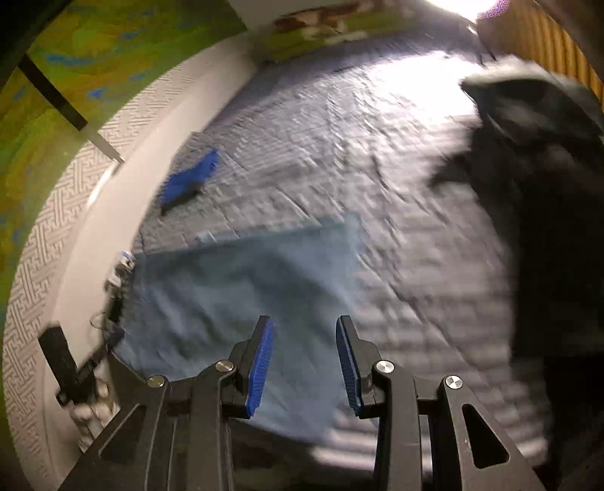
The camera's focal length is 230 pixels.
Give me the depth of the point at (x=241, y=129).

about 24.5in

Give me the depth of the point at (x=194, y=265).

about 13.1in

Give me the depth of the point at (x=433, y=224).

about 8.8in

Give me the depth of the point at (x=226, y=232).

about 15.2in

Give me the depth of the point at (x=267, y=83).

about 34.2in

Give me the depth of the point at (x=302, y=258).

about 10.5in

